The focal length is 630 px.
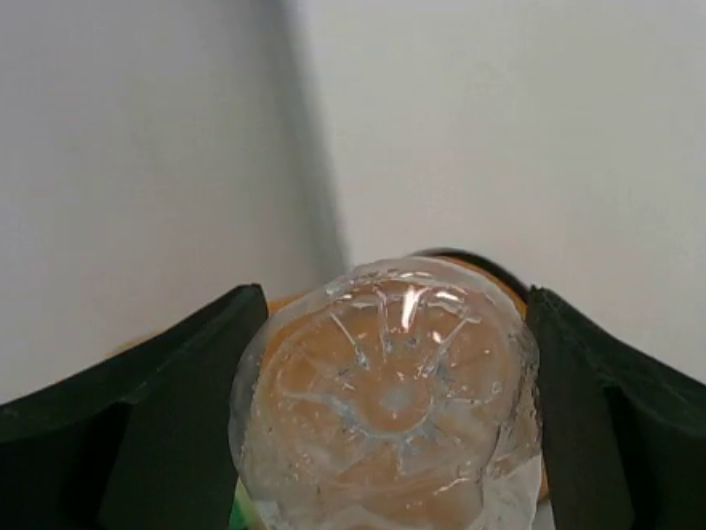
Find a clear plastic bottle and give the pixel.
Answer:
[389, 417]

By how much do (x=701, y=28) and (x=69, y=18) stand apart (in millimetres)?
519

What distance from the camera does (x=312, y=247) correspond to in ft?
2.294

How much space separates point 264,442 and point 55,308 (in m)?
0.473

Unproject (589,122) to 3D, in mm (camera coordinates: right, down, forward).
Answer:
(163, -98, 414)

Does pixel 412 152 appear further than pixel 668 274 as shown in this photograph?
Yes

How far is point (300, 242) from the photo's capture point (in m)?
0.691

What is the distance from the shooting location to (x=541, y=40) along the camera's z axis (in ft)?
1.413

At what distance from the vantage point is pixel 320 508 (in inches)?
5.26

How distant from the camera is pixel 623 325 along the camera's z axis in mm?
423

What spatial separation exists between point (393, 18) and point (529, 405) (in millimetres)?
470

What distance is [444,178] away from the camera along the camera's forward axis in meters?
0.525

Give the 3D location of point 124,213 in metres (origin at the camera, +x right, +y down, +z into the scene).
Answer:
(-0.205, -0.047, 0.588)

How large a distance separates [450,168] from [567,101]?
12.2 centimetres

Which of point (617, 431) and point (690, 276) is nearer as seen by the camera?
point (617, 431)

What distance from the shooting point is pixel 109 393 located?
89mm

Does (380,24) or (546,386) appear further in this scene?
(380,24)

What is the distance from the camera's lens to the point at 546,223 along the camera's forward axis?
0.455 m
